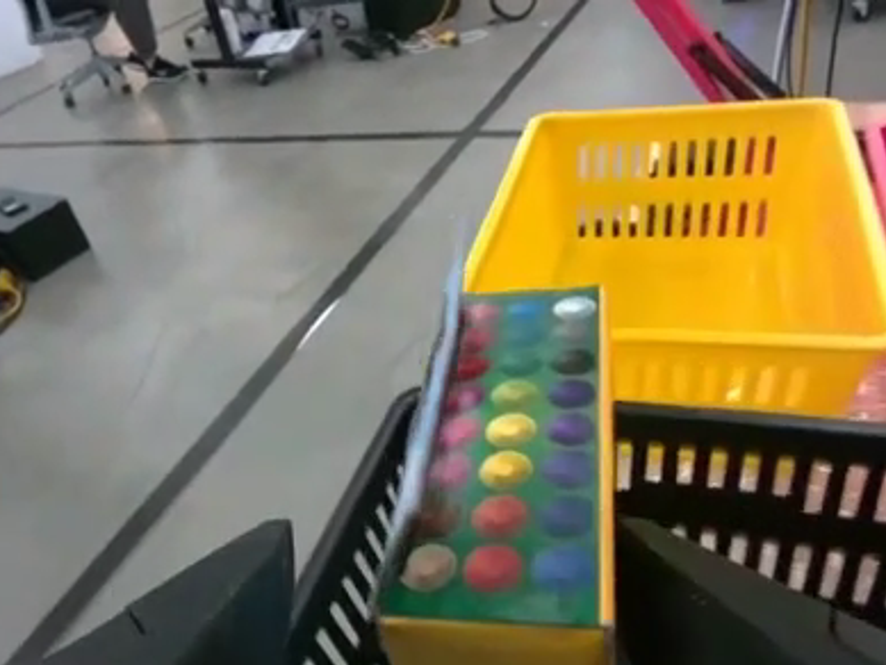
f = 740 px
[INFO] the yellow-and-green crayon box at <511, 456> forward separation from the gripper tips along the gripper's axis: 0.7 centimeters
